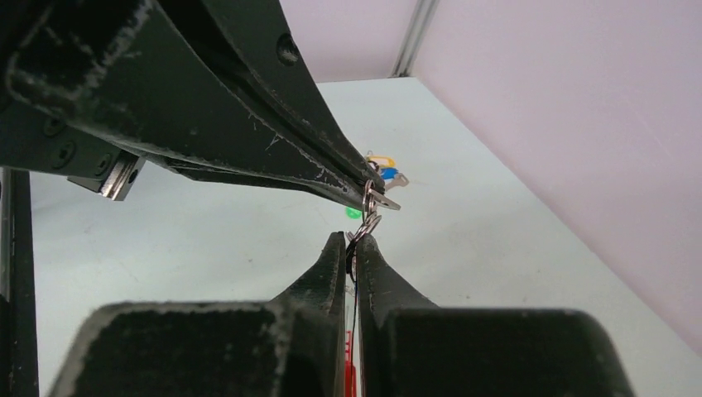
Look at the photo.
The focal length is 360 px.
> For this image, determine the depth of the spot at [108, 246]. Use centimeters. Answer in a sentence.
The camera's distance to the spot at [108, 246] comes out to 37.8 cm.
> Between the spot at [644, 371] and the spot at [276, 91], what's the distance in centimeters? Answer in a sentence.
Measured point to point, the spot at [644, 371] and the spot at [276, 91] are 57.8 cm apart.
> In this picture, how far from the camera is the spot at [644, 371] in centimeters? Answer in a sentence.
The scene depth at the spot at [644, 371] is 44.5 cm.
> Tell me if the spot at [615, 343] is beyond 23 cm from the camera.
yes
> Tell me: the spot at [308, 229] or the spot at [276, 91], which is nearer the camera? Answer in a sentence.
The nearer to the camera, of the spot at [308, 229] and the spot at [276, 91], is the spot at [276, 91].
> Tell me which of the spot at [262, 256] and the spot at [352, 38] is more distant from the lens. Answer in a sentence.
Out of the spot at [262, 256] and the spot at [352, 38], the one further from the camera is the spot at [352, 38].
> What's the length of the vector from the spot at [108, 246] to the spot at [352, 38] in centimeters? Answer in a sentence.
The direct distance between the spot at [108, 246] and the spot at [352, 38] works out to 59.3 cm.
